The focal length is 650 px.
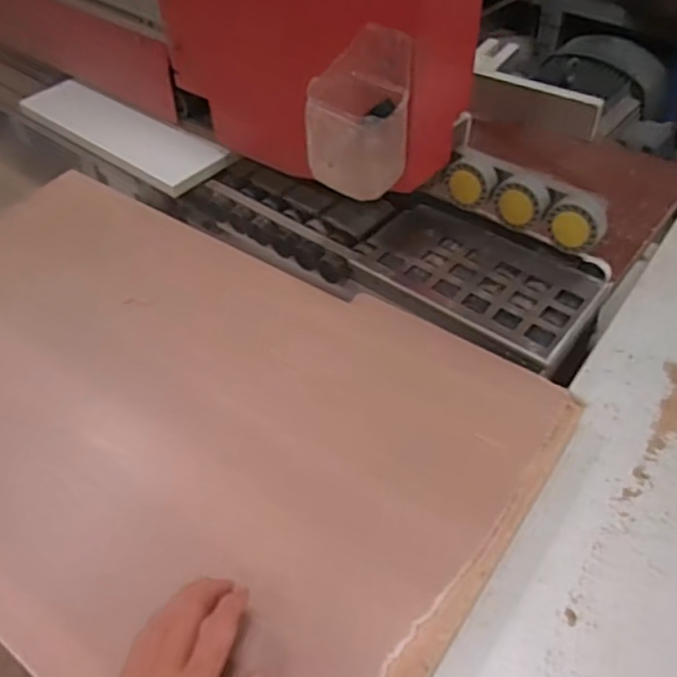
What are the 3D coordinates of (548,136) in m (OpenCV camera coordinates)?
(0.306, -0.294, 0.954)

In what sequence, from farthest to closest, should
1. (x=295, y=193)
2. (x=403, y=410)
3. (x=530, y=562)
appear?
1. (x=295, y=193)
2. (x=403, y=410)
3. (x=530, y=562)

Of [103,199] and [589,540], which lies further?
[103,199]

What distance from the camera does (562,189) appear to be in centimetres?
68.3

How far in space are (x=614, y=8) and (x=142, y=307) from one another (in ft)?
6.585

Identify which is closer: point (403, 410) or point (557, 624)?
point (557, 624)

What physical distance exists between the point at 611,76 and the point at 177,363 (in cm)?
95.3

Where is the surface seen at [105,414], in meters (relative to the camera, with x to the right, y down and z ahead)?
(-0.245, 0.081, 0.689)

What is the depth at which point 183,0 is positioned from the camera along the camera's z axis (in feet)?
2.390

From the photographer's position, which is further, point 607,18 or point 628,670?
point 607,18

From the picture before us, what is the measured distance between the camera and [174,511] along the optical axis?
63.6 centimetres

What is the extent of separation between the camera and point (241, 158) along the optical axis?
860 mm

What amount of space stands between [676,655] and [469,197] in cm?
47.5

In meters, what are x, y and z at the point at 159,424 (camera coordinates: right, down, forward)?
(-0.187, 0.090, 0.684)

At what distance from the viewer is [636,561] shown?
1.823 feet

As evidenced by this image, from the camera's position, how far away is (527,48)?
2247 millimetres

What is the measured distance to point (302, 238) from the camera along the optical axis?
0.775 m

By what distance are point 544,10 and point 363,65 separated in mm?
1882

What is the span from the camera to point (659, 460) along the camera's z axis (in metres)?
0.618

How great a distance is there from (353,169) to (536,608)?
419 millimetres

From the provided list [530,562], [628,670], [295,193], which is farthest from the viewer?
[295,193]

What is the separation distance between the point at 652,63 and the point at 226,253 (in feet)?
3.080

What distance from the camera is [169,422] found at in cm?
68.5
